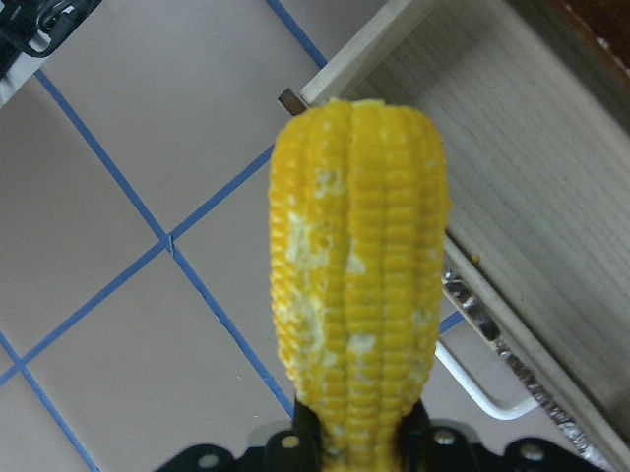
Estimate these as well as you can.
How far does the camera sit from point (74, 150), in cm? That's 49.2 cm.
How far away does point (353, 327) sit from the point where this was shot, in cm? Somewhere near 10.9 cm.
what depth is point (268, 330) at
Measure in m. It's about 0.470 m away.
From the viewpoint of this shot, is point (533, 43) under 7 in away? nope
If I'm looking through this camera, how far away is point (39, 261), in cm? Its depth is about 51.1 cm.
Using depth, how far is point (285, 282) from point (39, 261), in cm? I'd say 50.1 cm.
